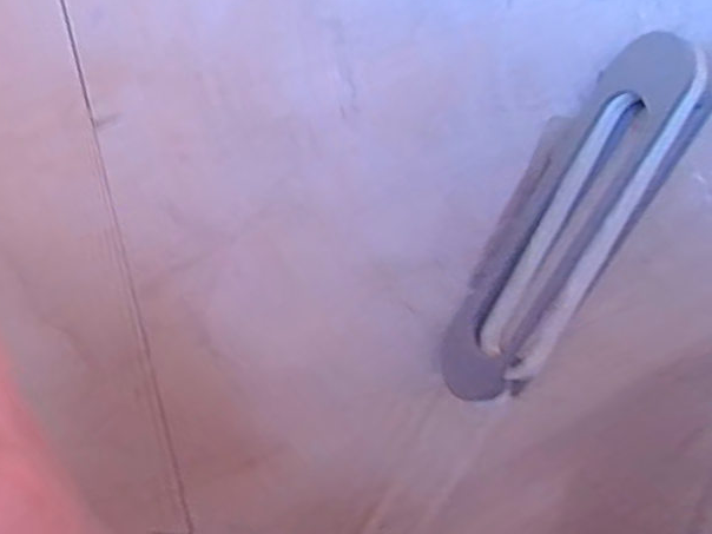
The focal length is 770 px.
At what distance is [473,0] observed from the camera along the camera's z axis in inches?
17.65

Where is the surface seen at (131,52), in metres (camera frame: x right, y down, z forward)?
(-0.107, -0.102, 0.364)

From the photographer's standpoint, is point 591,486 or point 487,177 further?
point 591,486

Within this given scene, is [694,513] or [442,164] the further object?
[694,513]

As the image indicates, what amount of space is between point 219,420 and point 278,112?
0.738ft

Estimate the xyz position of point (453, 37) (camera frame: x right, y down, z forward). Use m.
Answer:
(0.056, -0.134, 0.455)

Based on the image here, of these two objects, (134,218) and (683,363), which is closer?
(134,218)

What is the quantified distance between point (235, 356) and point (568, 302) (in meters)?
0.251

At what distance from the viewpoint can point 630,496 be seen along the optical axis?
3.424 ft

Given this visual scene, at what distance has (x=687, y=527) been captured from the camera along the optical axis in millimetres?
1097

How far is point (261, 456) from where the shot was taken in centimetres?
57.1

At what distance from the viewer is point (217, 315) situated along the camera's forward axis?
0.481 metres

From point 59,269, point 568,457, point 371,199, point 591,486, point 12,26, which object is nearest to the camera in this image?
point 12,26

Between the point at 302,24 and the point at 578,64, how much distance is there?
19.9cm

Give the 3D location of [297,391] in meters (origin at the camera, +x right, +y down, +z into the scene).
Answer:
(-0.043, 0.091, 0.559)

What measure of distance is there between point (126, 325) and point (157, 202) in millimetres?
84

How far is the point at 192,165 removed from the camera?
0.415 metres

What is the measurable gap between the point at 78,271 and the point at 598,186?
1.159 ft

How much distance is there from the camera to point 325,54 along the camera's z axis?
1.372ft

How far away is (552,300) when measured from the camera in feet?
1.899

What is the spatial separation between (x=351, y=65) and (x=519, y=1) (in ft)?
0.371

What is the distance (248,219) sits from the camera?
451 mm

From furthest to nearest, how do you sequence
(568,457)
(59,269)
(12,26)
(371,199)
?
(568,457) > (371,199) > (59,269) > (12,26)
